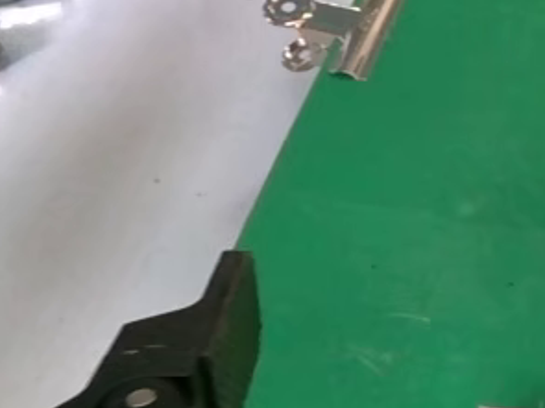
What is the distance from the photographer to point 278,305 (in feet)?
1.038

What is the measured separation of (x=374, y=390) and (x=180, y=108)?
33.8 cm

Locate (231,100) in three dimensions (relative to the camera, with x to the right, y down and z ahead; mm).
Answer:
(-25, -71, 570)

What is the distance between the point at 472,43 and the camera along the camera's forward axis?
0.378 m

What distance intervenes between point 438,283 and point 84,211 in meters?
0.294

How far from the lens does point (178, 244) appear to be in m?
0.498

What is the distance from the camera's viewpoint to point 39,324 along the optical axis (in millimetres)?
482

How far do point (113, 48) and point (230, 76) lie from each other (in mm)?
105

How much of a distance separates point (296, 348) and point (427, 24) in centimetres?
18.2

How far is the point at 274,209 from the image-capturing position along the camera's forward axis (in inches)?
13.63

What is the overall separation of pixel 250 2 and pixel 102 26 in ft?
0.384

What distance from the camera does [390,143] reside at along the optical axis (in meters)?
0.352

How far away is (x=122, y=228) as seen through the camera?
0.517 m

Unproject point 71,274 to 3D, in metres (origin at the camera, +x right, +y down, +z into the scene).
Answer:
(-0.117, 0.042, 0.502)

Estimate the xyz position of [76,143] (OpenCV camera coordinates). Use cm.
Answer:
(-13.0, -4.1, 57.9)

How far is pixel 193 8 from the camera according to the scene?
0.648 m

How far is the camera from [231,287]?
0.148 m

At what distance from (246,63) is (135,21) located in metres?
0.114
